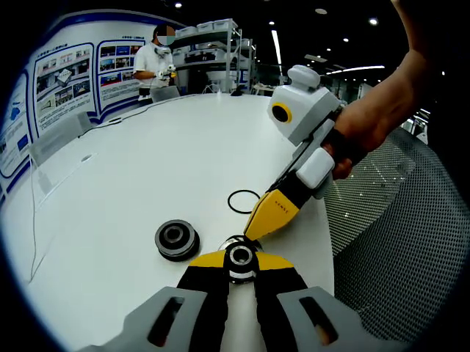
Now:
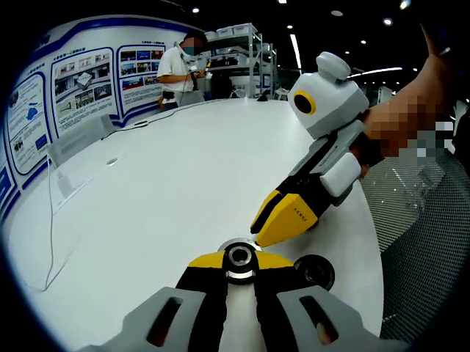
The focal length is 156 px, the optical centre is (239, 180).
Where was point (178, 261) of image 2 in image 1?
[130, 241]
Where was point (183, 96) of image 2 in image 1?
[158, 91]
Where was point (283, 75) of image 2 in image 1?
[262, 70]
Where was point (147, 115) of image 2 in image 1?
[123, 111]
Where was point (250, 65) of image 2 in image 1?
[227, 60]
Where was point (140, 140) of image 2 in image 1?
[112, 137]
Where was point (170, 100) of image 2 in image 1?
[146, 96]
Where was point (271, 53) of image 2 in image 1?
[250, 48]
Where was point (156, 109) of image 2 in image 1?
[131, 105]
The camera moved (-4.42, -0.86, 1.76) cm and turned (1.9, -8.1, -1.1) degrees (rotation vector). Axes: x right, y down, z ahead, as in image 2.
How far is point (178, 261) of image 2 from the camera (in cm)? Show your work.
In image 1: (130, 241)
Lens distortion: too large to triangulate
Estimated depth: about 13.2 cm
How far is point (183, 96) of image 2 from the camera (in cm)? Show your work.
In image 1: (158, 91)
Lens distortion: too large to triangulate
Estimated depth: about 130.9 cm
